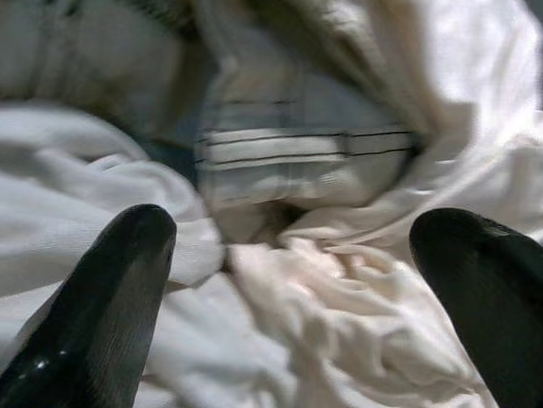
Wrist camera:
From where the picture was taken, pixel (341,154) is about 148 mm away.
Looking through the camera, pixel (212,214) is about 143 mm away.
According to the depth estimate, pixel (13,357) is 55 mm from the camera.
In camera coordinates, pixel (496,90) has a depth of 158 mm.
